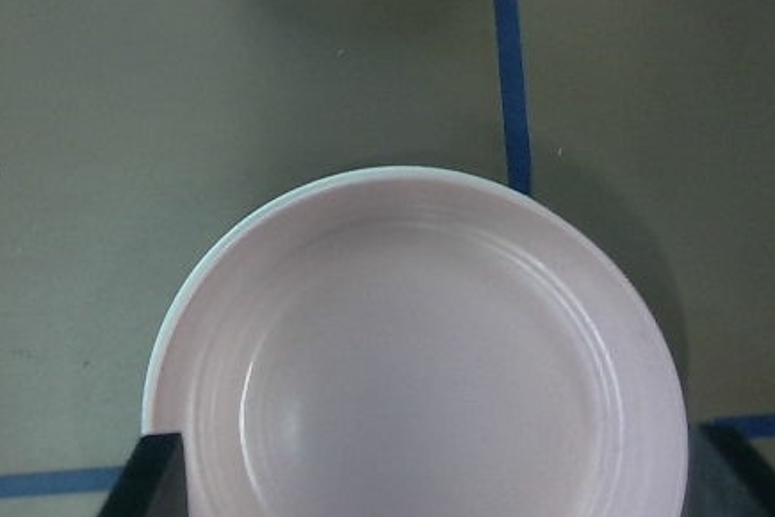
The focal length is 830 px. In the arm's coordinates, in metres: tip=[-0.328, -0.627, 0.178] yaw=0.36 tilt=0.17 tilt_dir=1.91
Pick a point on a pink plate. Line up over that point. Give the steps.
Pink plate: pixel (408, 378)
Going straight down, the gripper lands at: (402, 317)
Gap right in the image ≈ 0.001 m
Gap up in the image ≈ -0.025 m
Image right, in the arm's axes = (cos(yaw), sin(yaw)) = (cos(0.36), sin(0.36)) = (0.936, 0.352)
Image up, in the arm's axes = (-sin(yaw), cos(yaw)) = (-0.352, 0.936)
Move = gap right * image right + gap up * image up = 0.001 * (0.936, 0.352) + (-0.025) * (-0.352, 0.936) = (0.010, -0.023) m
New position = tip + move = (-0.328, -0.627) + (0.010, -0.023) = (-0.318, -0.650) m
Distance to move = sqrt(0.010^2 + (-0.023)^2) = 0.025 m
Lined up already (within 0.02 m)? 0.025 >= 0.02, so no
